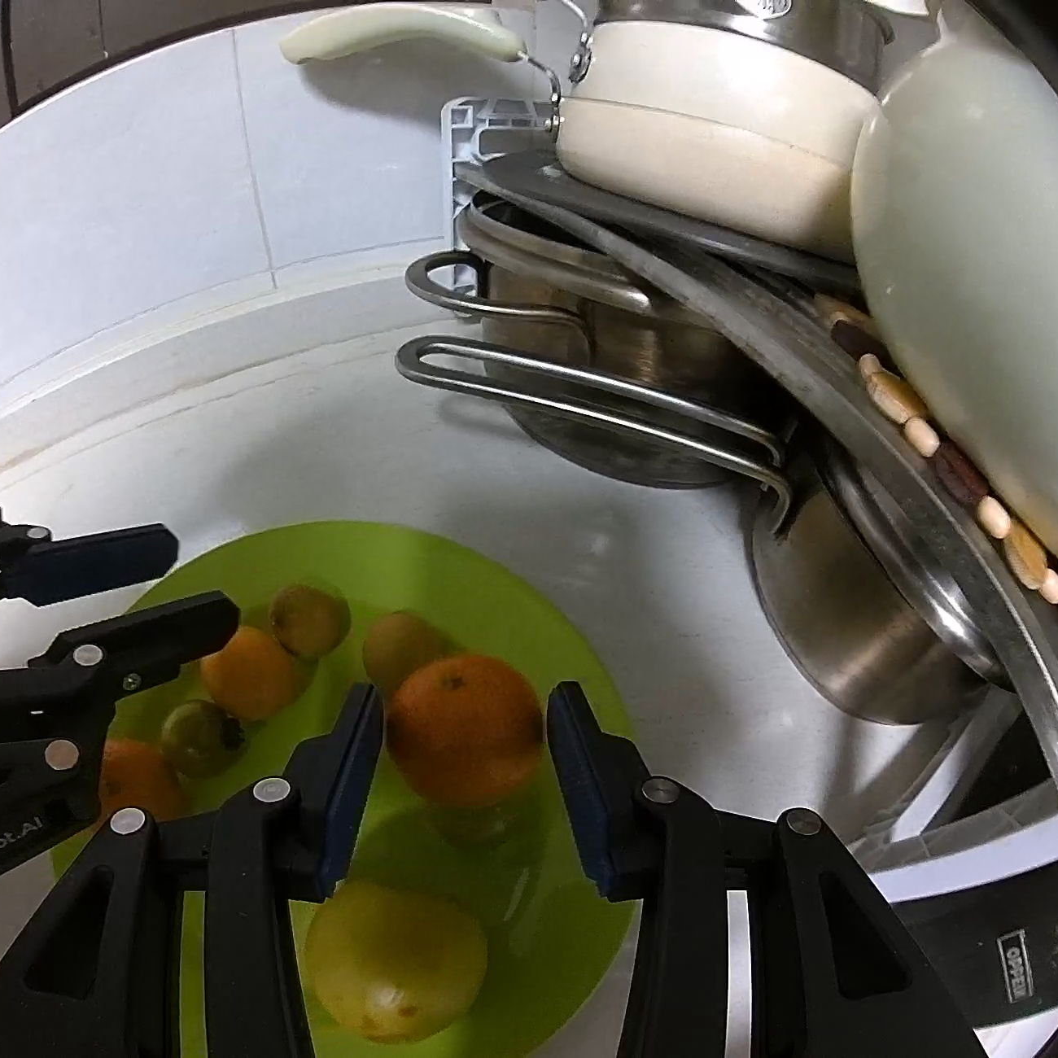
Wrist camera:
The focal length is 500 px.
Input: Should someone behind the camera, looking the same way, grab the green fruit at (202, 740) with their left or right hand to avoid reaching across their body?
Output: left
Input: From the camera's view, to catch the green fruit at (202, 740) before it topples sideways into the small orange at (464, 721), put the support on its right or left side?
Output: right
